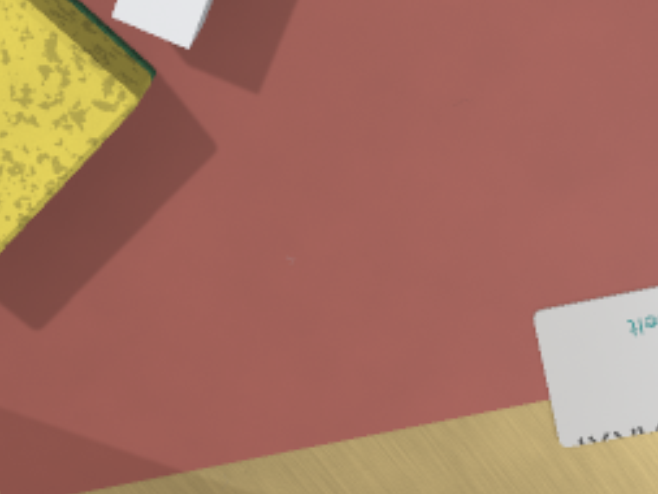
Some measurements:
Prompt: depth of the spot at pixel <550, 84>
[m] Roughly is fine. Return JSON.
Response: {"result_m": 0.37}

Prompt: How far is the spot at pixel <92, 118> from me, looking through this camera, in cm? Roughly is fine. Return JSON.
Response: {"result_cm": 35}

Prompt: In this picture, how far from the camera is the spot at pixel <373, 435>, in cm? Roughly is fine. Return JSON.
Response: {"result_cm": 43}

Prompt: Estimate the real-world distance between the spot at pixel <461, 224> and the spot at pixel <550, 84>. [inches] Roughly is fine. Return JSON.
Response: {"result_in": 2}

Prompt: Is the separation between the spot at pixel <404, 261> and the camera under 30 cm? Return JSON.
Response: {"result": false}

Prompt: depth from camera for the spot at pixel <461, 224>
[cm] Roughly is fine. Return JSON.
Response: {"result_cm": 39}

